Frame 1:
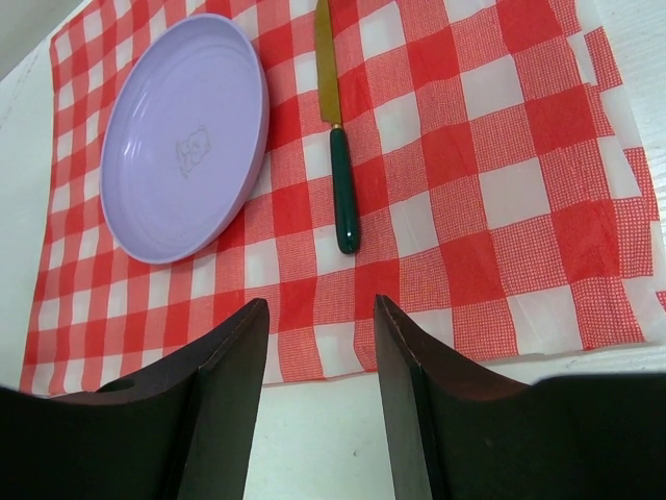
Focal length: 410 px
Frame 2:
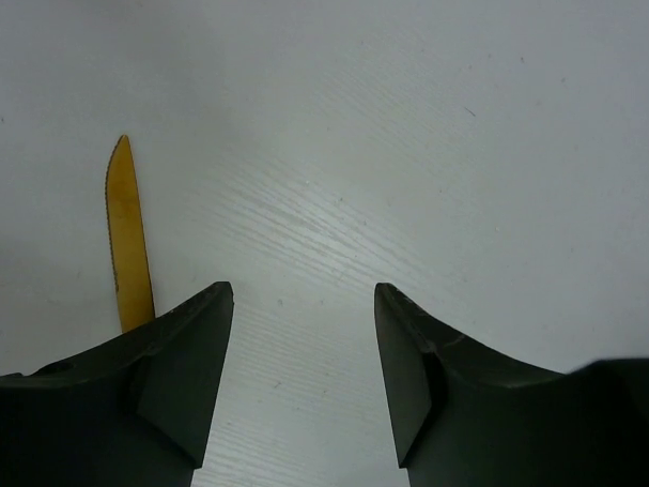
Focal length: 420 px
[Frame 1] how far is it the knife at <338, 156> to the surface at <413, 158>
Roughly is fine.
5 cm
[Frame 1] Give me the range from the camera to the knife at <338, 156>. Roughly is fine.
26 cm
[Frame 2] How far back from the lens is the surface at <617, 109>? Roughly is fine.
33 cm
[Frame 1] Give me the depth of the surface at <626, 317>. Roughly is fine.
16 cm
